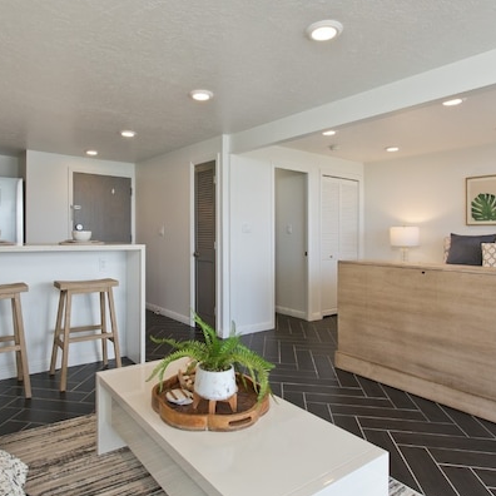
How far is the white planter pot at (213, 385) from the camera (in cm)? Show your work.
Edge pixels: (193, 385), (237, 385)
True size ≈ 16.0 cm
Apparent size = 237 - 193 = 44 px
Focal length ≈ 380 px
Depth = focal length × true size / apparent size = 380 × 16.0 / 44 = 138.2 cm
